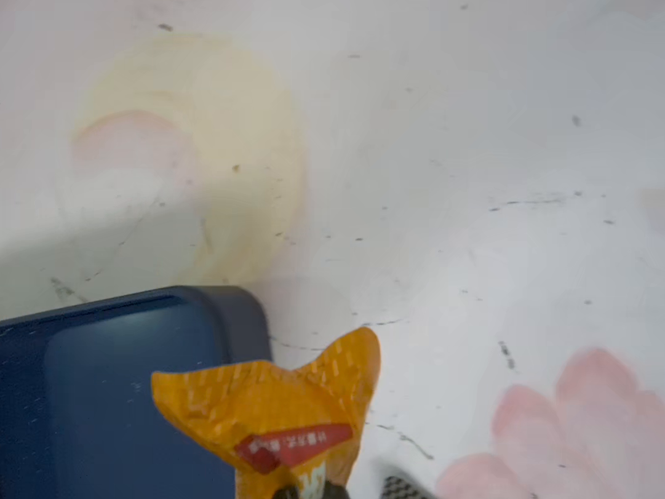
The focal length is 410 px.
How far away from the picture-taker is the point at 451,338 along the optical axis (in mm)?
203

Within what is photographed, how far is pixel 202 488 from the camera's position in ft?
0.697

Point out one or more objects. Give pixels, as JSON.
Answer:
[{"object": "orange packet", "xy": [270, 411]}]

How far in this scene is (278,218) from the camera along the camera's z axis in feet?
0.727

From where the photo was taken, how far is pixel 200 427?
9.2 cm

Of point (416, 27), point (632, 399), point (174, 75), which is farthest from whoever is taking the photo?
point (174, 75)

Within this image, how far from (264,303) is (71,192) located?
13.9 centimetres

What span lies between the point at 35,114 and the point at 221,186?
136 millimetres

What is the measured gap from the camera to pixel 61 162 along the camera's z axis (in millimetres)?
247

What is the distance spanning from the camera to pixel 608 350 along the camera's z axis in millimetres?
192

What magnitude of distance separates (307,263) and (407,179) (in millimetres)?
64

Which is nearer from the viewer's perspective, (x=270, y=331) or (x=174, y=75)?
(x=270, y=331)

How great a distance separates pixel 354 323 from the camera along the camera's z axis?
211mm

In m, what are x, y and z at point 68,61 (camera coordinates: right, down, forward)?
(-0.164, -0.108, 0.252)

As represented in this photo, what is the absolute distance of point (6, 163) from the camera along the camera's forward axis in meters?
0.254

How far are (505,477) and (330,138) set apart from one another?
0.176 metres

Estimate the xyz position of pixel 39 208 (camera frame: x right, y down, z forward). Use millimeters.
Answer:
(-183, -23, 247)

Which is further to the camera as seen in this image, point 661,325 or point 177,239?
point 177,239
